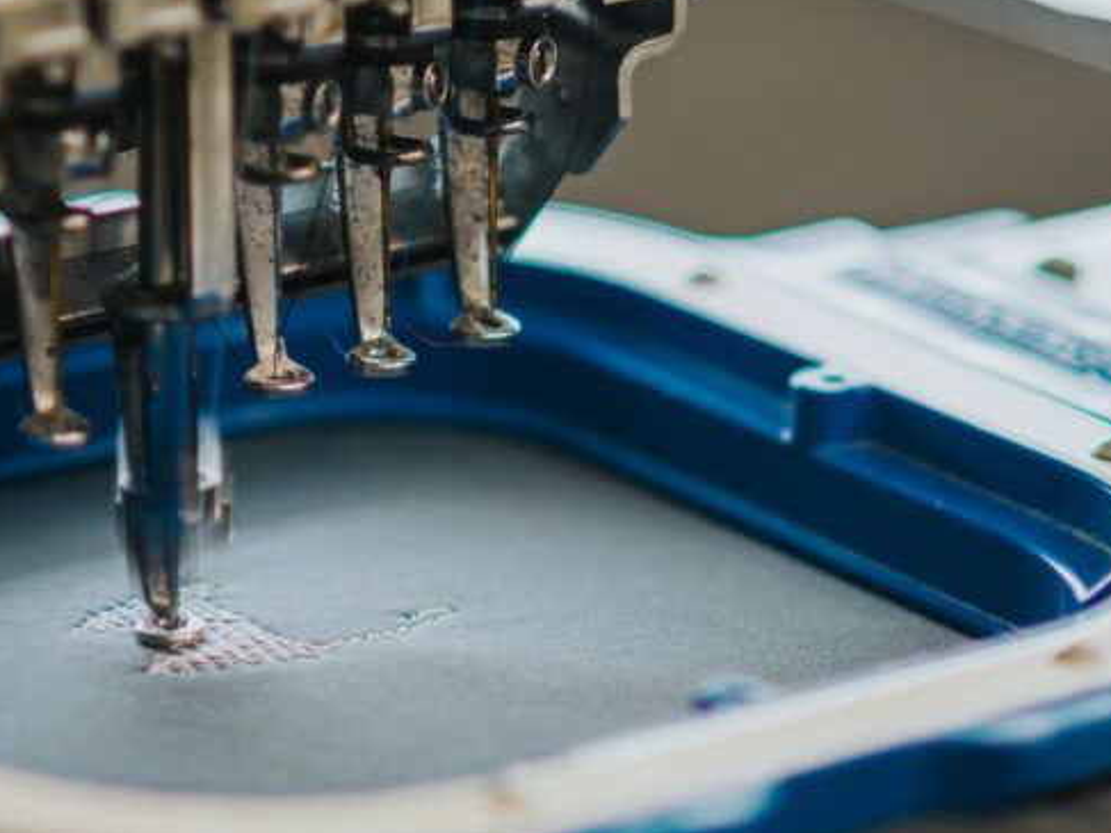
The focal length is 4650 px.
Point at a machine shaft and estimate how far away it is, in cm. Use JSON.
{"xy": [167, 334], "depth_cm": 53.6}
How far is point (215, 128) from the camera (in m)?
0.512
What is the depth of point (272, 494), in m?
0.607
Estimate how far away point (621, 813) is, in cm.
47.9
